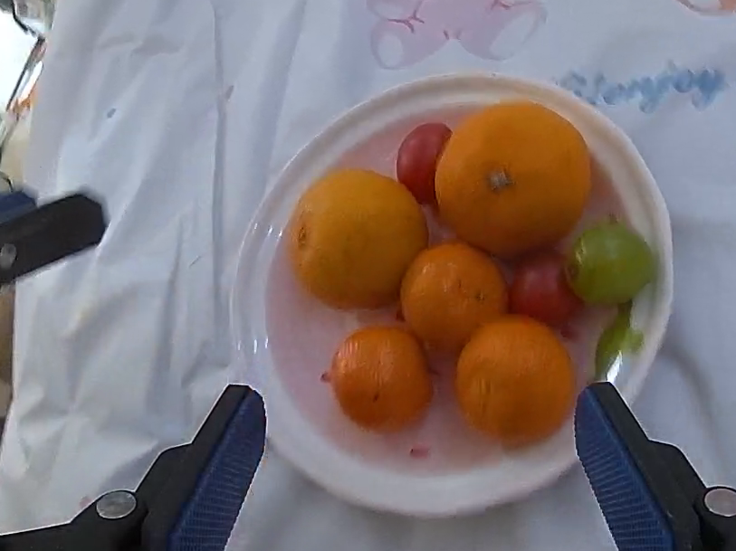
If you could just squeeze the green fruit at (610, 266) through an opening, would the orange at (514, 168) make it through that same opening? no
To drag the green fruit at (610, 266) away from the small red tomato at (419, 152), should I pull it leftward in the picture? no
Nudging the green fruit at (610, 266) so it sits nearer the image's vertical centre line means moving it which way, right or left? left
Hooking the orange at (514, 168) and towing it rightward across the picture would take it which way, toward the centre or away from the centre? away from the centre
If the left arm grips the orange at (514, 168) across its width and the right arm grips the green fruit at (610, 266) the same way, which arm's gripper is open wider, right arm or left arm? left arm
